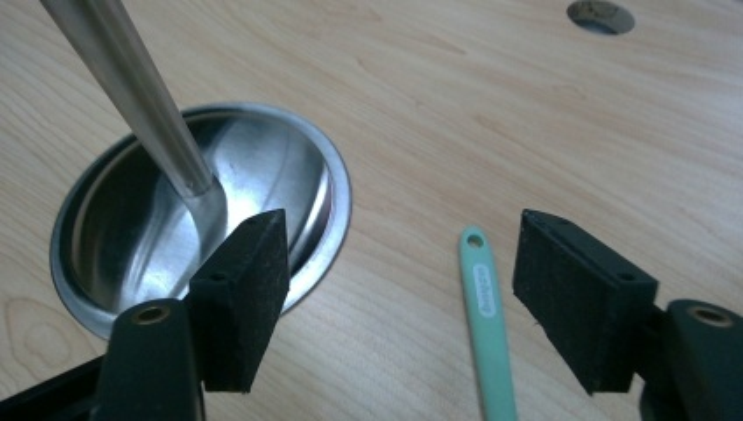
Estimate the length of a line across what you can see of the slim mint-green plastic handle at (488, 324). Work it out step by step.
True size ≈ 1.5 cm
Endpoints: (467, 327), (504, 322)
Apparent size = √((504 − 467)² + (327 − 322)²) = 37 px
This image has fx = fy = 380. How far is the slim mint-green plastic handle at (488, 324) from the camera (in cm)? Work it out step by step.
Distance = focal length × true size ÷ apparent size = 380 × 1.5 ÷ 37 = 15.4 cm
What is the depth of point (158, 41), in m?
0.28
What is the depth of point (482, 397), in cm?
14.6
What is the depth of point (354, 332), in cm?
16.2
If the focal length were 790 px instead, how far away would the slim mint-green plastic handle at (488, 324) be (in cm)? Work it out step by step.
Distance = focal length × true size ÷ apparent size = 790 × 1.5 ÷ 37 = 32.0 cm
